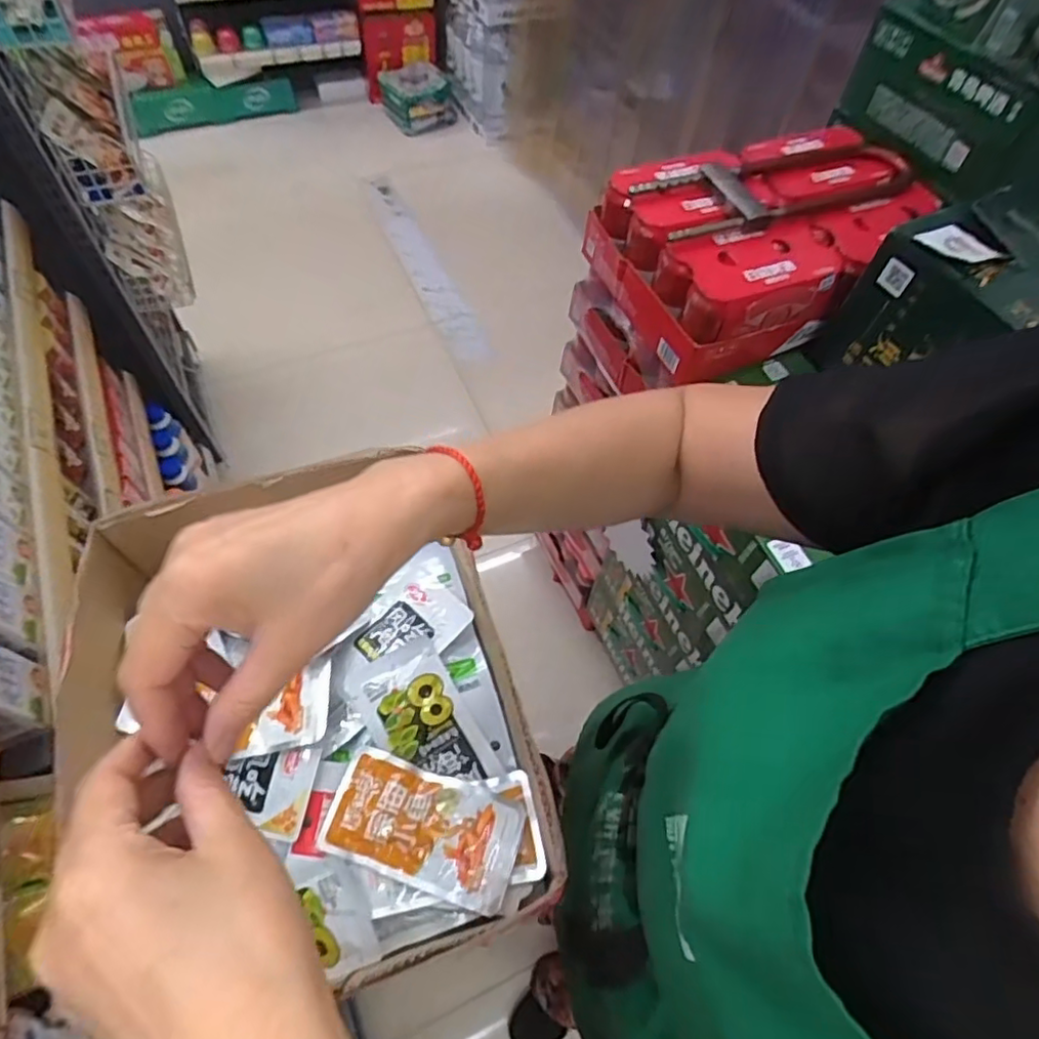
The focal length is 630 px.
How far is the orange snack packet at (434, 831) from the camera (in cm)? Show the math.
Edge pixels: (334, 794), (516, 860)
Physical size: about 12.8 cm
Size in the image = sqrt((516 - 334)^2 + (860 - 794)^2) = 194 px
Distance = focal length * physical size / size in the image = 630 * 12.8 / 194 = 41.6 cm
